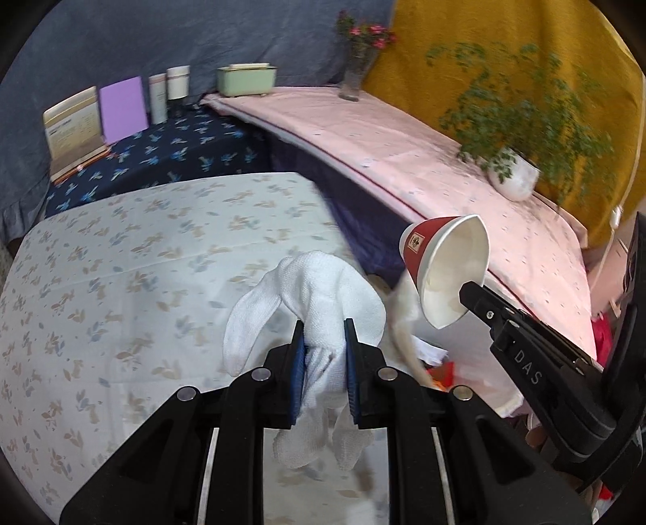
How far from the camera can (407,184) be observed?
0.418 m

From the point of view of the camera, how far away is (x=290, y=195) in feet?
1.321

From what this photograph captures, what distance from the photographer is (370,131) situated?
63.1cm

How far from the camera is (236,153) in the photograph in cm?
67.0

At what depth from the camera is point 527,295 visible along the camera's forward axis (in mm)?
309

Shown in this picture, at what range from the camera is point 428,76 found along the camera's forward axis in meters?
0.740

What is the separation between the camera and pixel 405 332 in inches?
9.86

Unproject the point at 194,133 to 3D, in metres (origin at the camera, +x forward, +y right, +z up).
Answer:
(0.607, -0.392, 0.391)

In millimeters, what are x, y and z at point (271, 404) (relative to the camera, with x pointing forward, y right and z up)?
(64, -16, -42)

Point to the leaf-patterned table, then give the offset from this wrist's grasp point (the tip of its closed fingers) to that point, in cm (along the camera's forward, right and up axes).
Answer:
(141, 263), offset (13.1, -23.8, 3.3)

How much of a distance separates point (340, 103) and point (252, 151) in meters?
0.406

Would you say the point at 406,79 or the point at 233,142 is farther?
the point at 406,79

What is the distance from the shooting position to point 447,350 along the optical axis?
0.438 meters

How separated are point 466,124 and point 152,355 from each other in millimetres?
815

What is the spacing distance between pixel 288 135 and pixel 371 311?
52.9cm

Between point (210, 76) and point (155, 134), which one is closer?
point (155, 134)

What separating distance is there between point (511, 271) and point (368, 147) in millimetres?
409

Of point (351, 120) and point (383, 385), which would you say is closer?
point (383, 385)

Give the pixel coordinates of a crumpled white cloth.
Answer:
(319, 291)
